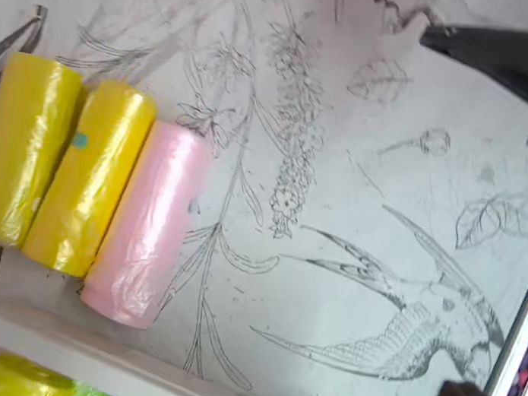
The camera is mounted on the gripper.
A grasp on the pink roll at pixel (125, 284) requires a jaw opening of about five centimetres.
The yellow roll at pixel (75, 214) is roughly five centimetres across.
